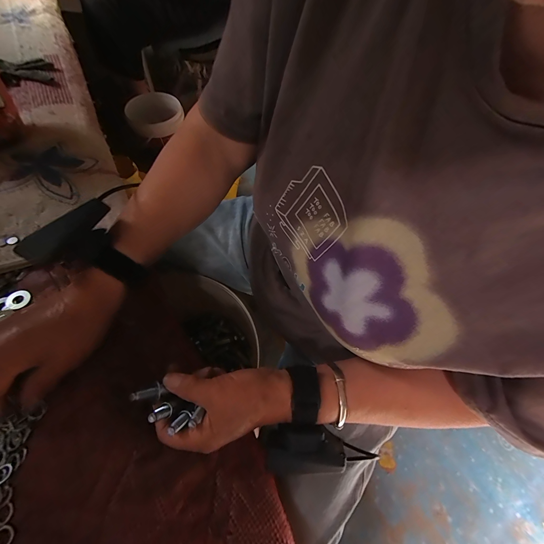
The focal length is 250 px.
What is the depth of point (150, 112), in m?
0.960
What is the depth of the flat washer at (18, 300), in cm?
27.1
